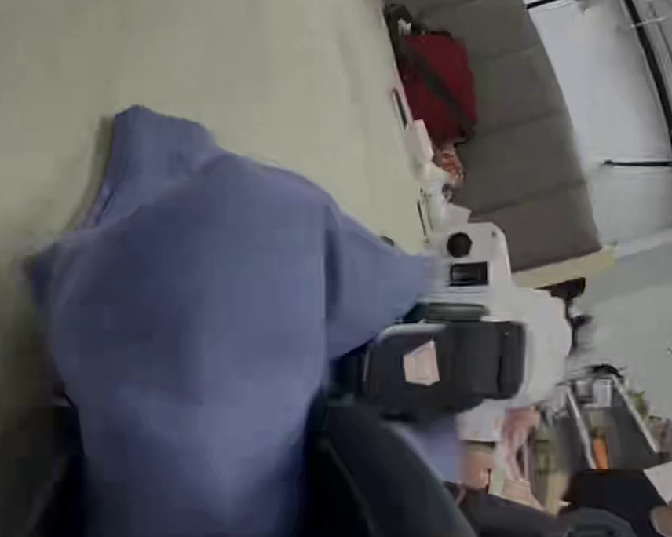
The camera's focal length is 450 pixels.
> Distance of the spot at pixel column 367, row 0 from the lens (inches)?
28.7 in.
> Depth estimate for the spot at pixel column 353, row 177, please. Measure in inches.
12.9 in.
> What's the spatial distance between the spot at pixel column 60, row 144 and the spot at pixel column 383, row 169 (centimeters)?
38.4 cm.
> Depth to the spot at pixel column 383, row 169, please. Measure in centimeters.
44.7 cm.
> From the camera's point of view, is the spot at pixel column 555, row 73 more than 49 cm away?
Yep.
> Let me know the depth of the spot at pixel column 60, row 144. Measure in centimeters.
8.6 cm.
